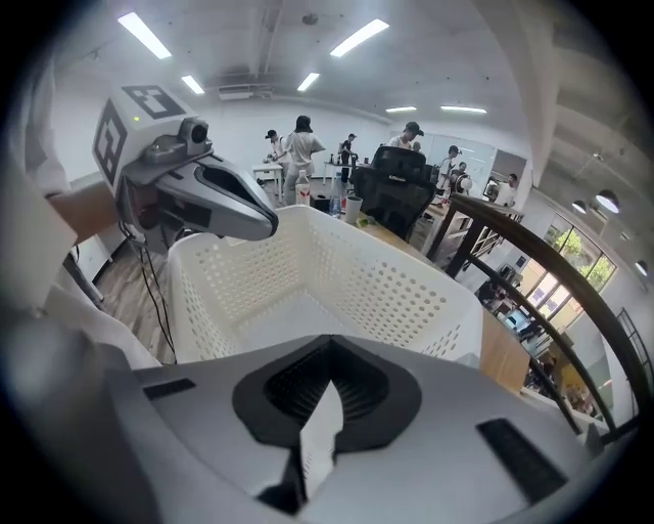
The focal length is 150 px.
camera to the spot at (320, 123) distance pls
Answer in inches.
~160.6 in
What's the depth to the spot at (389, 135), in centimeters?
~491.8 cm
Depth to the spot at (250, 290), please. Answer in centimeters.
~30.1 cm
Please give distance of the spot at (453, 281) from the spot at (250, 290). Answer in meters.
~0.352 m
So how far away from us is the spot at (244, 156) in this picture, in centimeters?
~394.0 cm
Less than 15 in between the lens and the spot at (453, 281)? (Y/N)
Y
